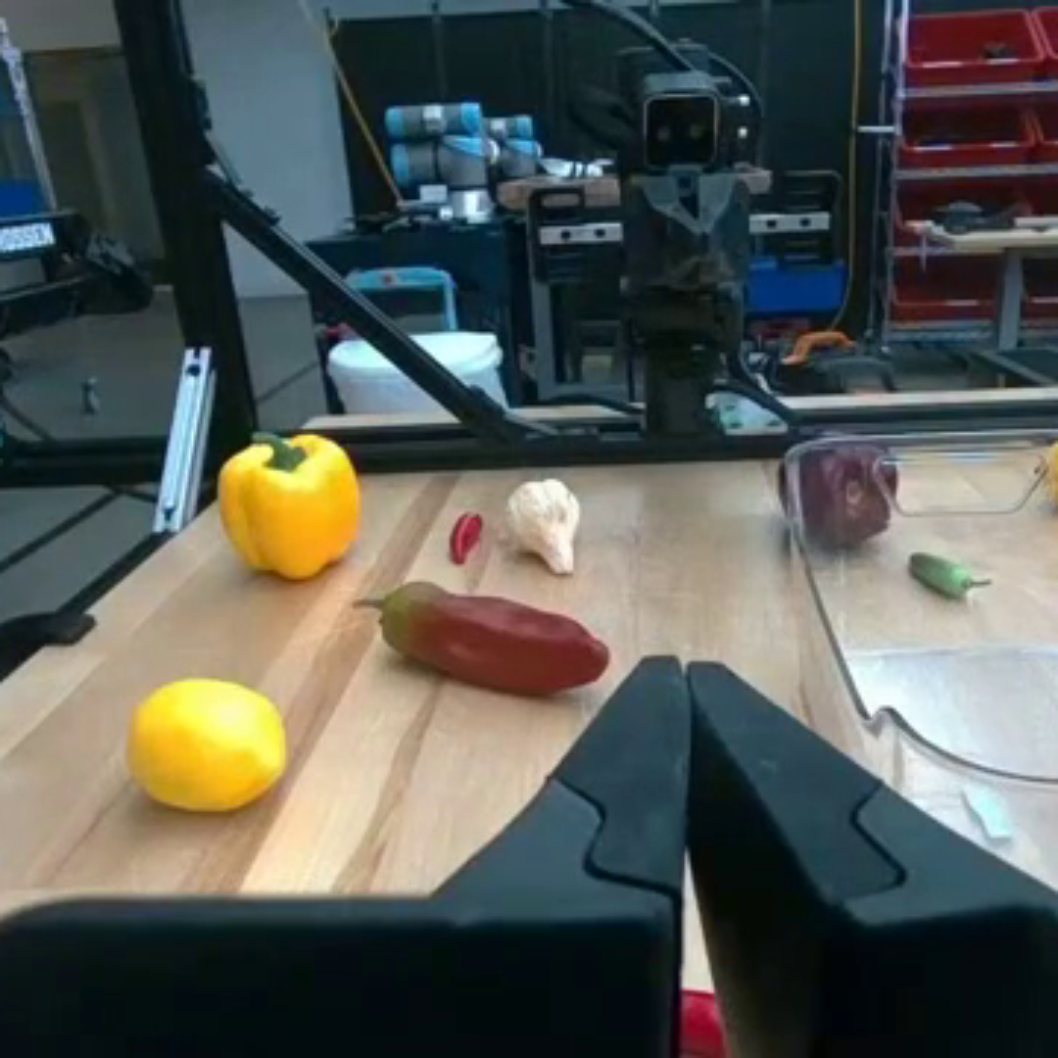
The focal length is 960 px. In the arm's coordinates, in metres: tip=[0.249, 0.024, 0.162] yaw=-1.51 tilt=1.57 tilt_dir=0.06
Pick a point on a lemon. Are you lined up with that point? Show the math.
Lemon: pixel (207, 750)
Going straight down, the gripper lands: below the image
Gap right in the image ≈ -0.171 m
Gap up in the image ≈ 0.209 m
Image right, in the arm's axes = (cos(yaw), sin(yaw)) = (cos(-1.51), sin(-1.51)) = (0.061, -0.998)
Image up, in the arm's axes = (-sin(yaw), cos(yaw)) = (0.998, 0.061)
Move = gap right × image right + gap up × image up = -0.171 × (0.061, -0.998) + 0.209 × (0.998, 0.061) = (0.198, 0.183) m
Target = tip + move = (0.249, 0.024) + (0.198, 0.183) = (0.447, 0.207) m
Length of the move = √(0.198² + 0.183²) = 0.270 m
Lined up (within 0.02 m)? 0.270 ≥ 0.02, so no
